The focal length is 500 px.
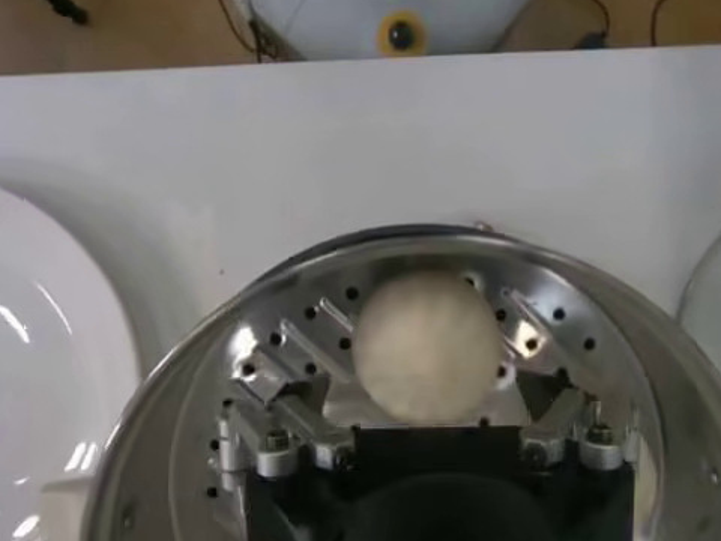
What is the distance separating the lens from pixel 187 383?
259 mm

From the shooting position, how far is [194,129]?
408mm

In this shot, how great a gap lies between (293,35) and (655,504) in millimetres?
876

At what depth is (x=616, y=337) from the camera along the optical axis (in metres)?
0.261

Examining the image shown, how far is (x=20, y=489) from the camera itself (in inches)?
17.51

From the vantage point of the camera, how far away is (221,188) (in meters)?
0.413

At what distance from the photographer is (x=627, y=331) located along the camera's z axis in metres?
0.254

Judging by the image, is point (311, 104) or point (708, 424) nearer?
point (708, 424)

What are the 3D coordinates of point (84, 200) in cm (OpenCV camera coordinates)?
(-21.9, -5.6, 41.8)

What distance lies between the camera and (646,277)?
1.344 feet

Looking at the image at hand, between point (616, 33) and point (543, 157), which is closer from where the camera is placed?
point (543, 157)

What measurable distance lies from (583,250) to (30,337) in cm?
46.7

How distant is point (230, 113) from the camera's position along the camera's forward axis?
15.97 inches

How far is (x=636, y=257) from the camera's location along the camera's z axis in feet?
1.339

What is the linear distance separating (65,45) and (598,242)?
4.032 feet

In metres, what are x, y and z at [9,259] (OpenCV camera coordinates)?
(-0.277, -0.009, 0.420)

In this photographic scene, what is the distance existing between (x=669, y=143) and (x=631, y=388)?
0.795 feet

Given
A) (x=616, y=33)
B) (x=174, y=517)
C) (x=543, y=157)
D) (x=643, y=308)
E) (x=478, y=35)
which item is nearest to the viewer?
(x=643, y=308)

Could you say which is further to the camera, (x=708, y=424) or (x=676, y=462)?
(x=676, y=462)

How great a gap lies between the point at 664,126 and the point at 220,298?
1.315 feet

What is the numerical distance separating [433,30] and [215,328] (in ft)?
2.597

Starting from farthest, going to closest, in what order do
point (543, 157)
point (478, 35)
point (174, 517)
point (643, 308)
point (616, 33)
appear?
point (616, 33), point (478, 35), point (543, 157), point (174, 517), point (643, 308)

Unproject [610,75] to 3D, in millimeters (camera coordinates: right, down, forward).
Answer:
(207, -161, 391)
